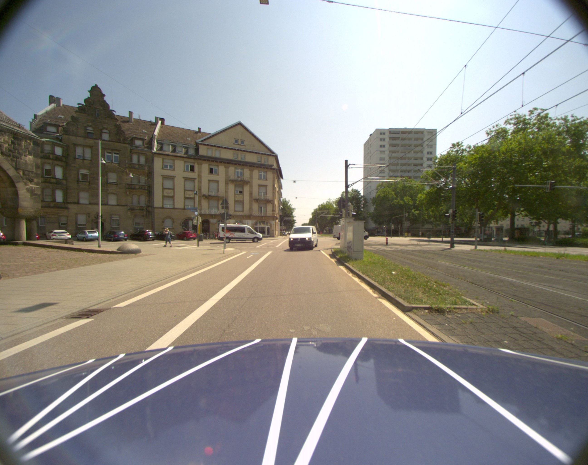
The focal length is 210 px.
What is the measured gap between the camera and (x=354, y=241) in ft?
30.6

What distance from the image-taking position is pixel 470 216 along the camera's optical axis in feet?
224

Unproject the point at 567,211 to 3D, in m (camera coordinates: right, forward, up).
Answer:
(41.37, 31.36, 3.52)

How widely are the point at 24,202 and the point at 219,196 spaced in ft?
100.0

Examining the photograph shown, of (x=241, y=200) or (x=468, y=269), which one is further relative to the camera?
(x=241, y=200)

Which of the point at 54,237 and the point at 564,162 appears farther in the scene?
the point at 564,162

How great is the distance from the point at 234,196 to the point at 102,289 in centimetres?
3857

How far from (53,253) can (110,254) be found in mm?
2534

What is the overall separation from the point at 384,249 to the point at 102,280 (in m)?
17.0

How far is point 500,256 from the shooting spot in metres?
12.4

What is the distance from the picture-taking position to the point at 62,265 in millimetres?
9344

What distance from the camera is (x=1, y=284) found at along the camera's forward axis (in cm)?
638

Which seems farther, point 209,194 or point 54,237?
point 209,194

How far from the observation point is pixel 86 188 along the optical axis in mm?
33287

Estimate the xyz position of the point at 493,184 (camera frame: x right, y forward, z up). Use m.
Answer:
(31.10, 32.47, 7.91)

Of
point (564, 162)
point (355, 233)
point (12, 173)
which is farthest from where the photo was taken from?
point (564, 162)

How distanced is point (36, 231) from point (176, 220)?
27.3m

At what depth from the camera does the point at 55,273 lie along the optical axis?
7.94 meters

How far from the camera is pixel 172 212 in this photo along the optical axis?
38.3 metres

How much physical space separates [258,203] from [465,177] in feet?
131

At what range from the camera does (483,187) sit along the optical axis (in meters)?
30.9

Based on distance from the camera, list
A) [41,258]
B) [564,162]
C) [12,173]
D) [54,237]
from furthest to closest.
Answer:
[564,162] → [54,237] → [12,173] → [41,258]

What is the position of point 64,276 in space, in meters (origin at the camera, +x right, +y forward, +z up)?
(-8.30, 7.42, -1.51)
